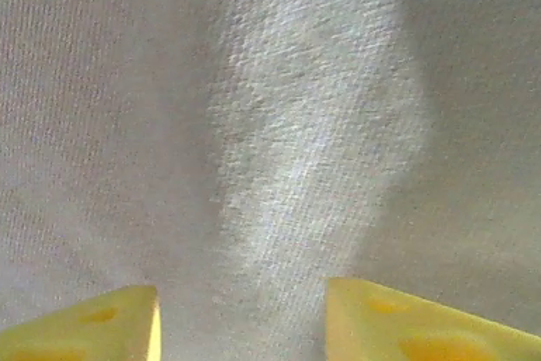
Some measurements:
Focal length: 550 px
Prompt: How big is the sideways gap from the hand to the tan cloth located at (x=226, y=35), and which way? Tell me briefly.
Response: Looks like 0.003m left.

Prompt: Question for the scene: gripper goes 0.02m ahead in its facing direction — is the tan cloth located at (x=226, y=35) still beyond it? Write 1 for yes and 0 for no.
Response: 1

Prompt: Homework: in the wrist camera image, how far above or below the gripper axis is the tan cloth located at (x=226, y=35)? Tell me briefly.
Response: Approximately 0.037m up.

